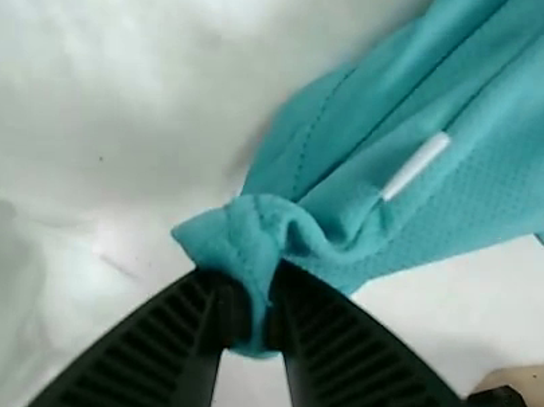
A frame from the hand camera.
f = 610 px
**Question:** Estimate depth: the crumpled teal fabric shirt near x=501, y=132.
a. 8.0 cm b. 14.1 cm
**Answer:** b. 14.1 cm

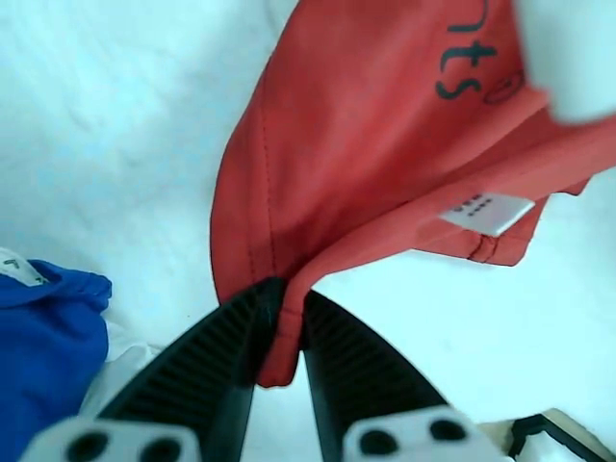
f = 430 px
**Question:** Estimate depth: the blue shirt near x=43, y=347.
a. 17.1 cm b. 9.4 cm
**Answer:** a. 17.1 cm

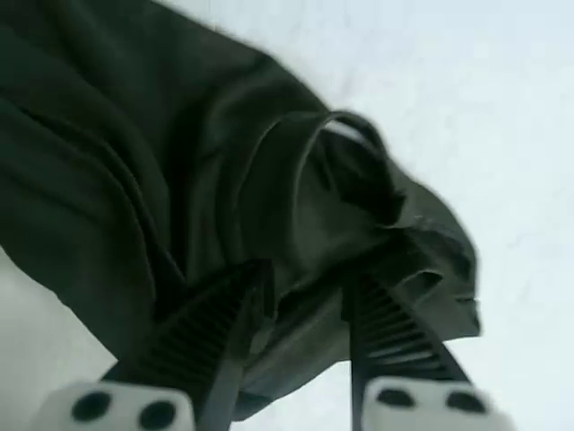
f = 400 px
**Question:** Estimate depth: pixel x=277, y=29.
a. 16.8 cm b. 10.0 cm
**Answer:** a. 16.8 cm

